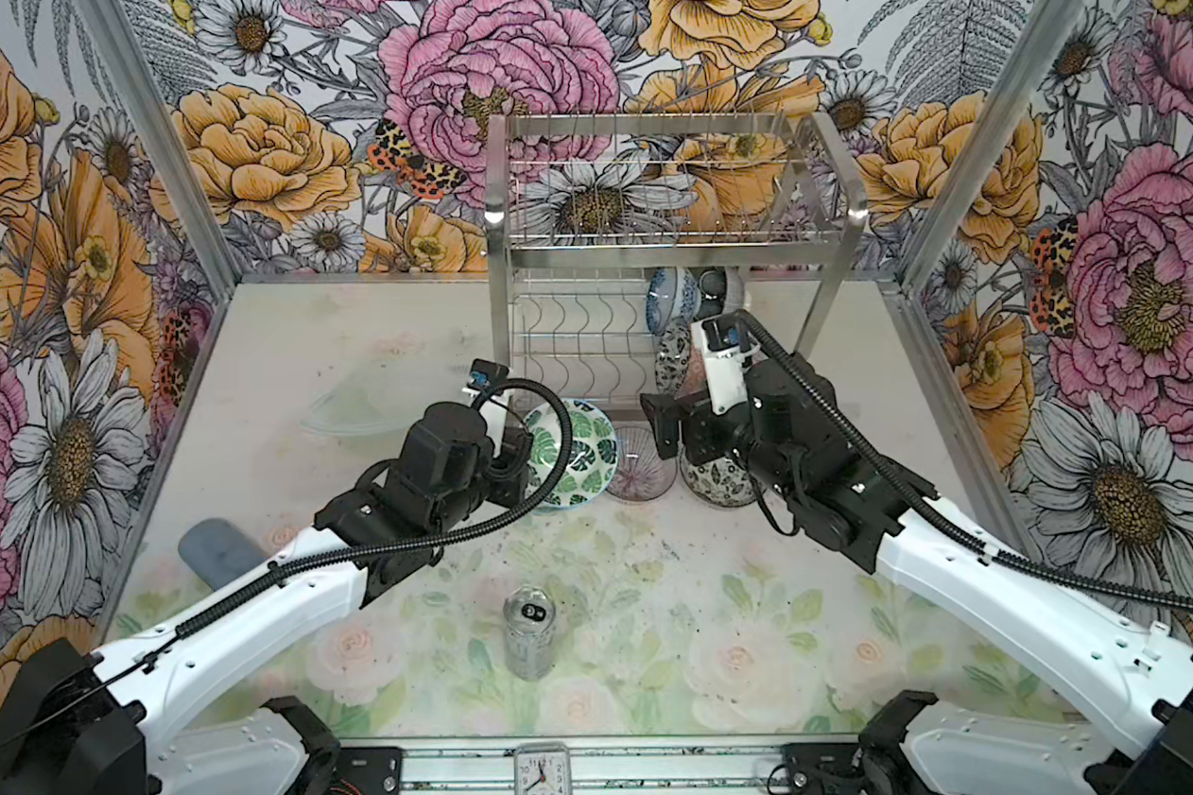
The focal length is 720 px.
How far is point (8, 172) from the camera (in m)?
0.752
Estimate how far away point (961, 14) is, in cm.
93.5
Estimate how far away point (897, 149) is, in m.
1.091
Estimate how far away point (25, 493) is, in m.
0.779
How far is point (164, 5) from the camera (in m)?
0.905
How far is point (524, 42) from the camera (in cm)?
95.5
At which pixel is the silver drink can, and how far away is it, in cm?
(529, 612), 72.8 cm
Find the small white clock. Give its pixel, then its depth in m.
(542, 773), 0.743 m
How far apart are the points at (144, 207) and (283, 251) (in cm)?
24.3
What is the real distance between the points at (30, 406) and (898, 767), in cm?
95.3
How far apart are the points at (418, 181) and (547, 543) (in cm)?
58.0
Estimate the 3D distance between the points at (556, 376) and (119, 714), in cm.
70.8
